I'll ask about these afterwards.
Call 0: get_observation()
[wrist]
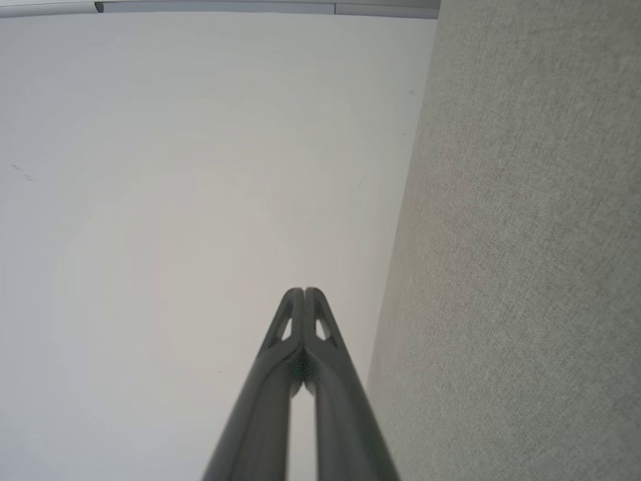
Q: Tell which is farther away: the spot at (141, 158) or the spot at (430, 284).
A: the spot at (141, 158)
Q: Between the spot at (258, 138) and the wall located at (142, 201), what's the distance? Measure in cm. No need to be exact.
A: 23 centimeters
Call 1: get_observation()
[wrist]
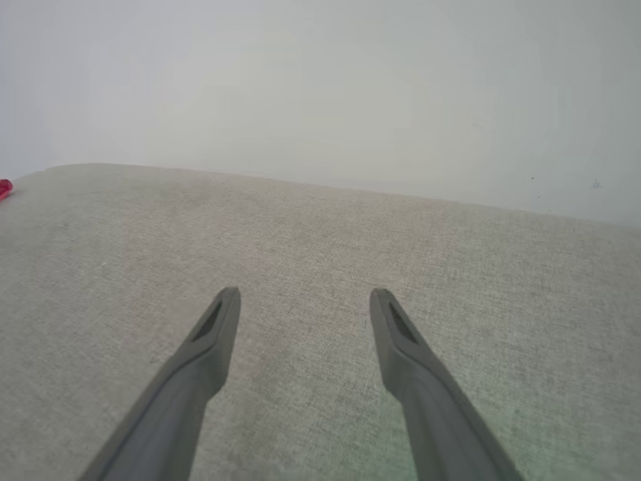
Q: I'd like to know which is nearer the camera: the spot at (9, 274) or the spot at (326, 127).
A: the spot at (9, 274)
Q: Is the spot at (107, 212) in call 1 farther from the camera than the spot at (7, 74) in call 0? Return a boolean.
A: false
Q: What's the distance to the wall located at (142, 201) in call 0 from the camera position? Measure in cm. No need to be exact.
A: 55 centimeters
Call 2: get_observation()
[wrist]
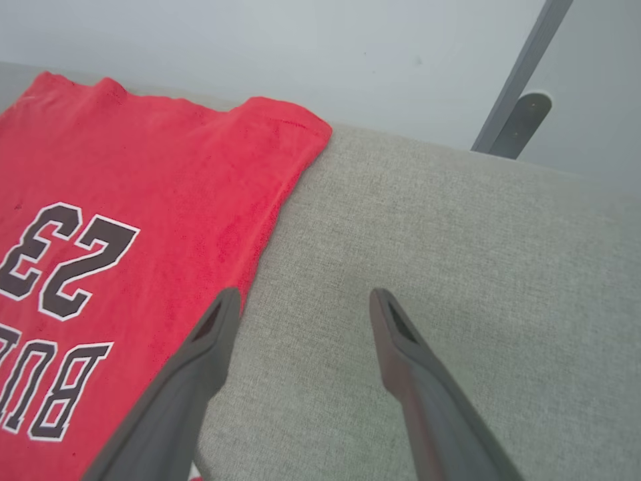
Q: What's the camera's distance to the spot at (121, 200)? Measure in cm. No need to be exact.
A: 25 centimeters
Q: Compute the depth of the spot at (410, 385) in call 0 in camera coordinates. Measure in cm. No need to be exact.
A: 34 centimeters
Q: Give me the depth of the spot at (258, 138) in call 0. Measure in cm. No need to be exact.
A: 53 centimeters
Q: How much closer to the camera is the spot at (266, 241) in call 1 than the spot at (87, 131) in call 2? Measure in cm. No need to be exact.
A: 6 centimeters
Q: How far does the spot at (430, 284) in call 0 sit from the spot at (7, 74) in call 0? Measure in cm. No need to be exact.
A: 67 centimeters
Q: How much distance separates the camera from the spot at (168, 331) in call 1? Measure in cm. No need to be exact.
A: 16 centimeters
